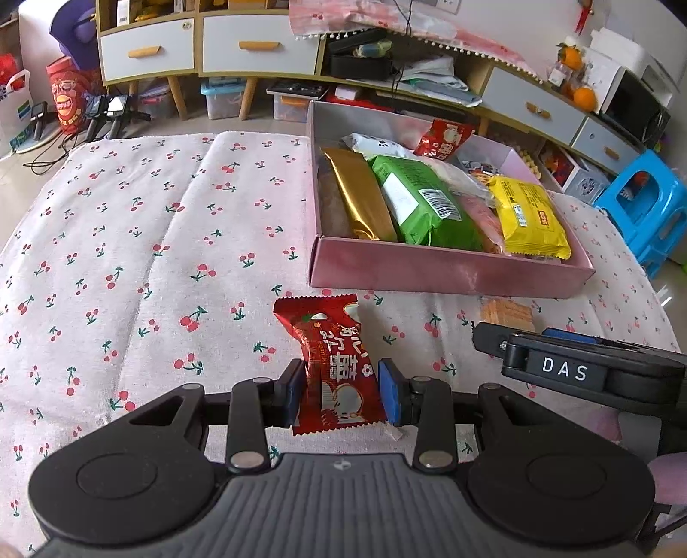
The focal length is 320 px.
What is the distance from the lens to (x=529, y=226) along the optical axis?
8.42 inches

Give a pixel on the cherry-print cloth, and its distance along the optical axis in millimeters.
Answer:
(142, 240), 205 millimeters

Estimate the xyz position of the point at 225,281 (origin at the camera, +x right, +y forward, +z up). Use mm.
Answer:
(-74, 198, 6)

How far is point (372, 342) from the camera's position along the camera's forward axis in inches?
7.45

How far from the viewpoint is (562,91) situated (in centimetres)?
79.9

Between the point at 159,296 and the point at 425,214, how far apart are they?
0.182m

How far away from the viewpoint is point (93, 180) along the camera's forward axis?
0.235m

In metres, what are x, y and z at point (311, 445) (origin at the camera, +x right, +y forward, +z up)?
(-0.014, 0.149, -0.078)

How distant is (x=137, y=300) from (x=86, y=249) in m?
0.079

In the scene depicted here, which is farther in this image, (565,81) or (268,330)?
(565,81)

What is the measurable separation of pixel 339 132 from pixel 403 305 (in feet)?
0.663

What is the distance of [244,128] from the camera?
3.049 feet

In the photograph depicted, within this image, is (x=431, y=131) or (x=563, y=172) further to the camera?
(x=563, y=172)

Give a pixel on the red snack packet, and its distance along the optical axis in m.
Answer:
[338, 368], 0.140 m

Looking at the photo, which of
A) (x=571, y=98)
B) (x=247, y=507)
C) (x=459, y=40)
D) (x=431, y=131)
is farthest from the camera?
(x=571, y=98)

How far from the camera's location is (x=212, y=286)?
7.65 inches

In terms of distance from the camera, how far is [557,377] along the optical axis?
0.103m

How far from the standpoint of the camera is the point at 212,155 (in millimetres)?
274

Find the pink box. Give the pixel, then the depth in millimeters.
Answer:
(446, 268), 197 millimeters

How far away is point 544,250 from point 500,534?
9.37 inches
